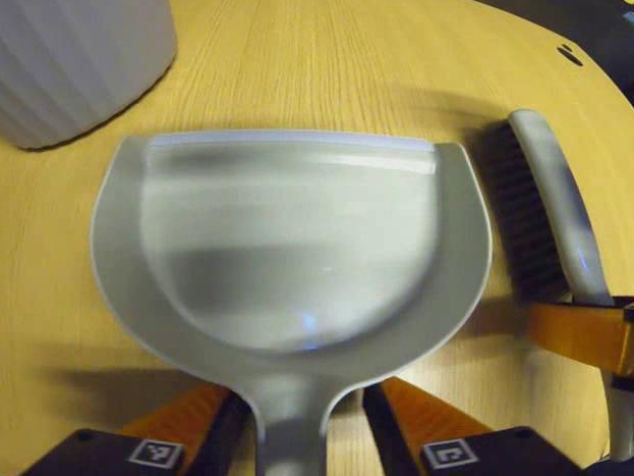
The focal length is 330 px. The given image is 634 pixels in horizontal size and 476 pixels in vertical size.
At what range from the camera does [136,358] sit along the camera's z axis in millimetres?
118

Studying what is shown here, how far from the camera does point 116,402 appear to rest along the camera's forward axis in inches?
4.36

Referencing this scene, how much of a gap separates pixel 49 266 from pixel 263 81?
165 millimetres

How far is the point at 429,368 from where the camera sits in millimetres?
131

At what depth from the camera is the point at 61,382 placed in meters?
0.109

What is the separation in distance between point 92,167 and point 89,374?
12.2cm

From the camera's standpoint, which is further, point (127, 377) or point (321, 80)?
point (321, 80)

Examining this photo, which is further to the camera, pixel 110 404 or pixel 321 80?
pixel 321 80

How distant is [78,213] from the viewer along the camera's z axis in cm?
13.5

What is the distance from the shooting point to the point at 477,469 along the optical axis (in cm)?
5.8

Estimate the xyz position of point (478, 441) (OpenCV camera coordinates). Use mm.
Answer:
(49, 66, 69)

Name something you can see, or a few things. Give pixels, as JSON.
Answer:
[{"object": "broom", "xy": [553, 197]}, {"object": "grey dustpan", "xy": [291, 240]}, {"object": "white ribbed garbage bin", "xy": [59, 23]}]

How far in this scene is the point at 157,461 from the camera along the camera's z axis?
6.1 cm

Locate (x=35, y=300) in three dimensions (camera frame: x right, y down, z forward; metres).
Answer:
(-0.146, 0.033, 0.119)

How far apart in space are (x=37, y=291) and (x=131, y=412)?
8.7 centimetres

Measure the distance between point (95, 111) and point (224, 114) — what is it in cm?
7.3

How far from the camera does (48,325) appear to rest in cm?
11.7
